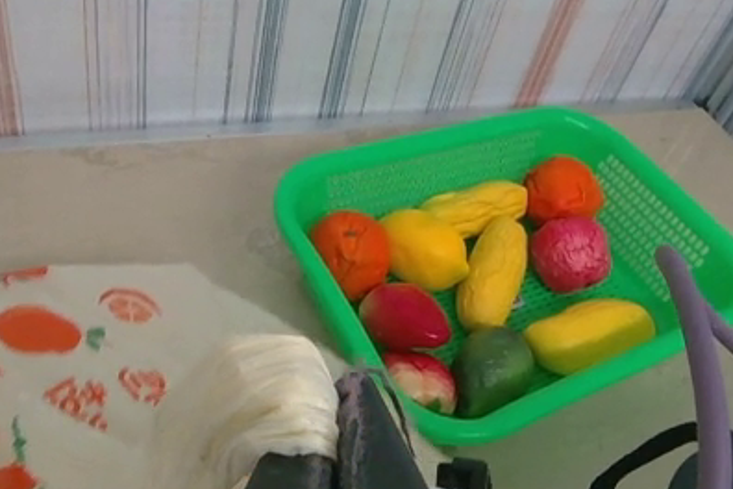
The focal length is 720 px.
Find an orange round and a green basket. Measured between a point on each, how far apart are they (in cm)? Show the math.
Orange round: pixel (352, 247), depth ≈ 58.2 cm
Green basket: pixel (376, 178), depth ≈ 64.2 cm
Difference across the image ≈ 5.9 cm
Depth difference = 64.2 − 58.2 = 6.0 cm
Distance = √(difference across the image² + depth difference²) = √(5.9² + 6.0²) = 8.4 cm
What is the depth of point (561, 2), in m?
0.83
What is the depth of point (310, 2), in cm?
72.9
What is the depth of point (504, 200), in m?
0.68
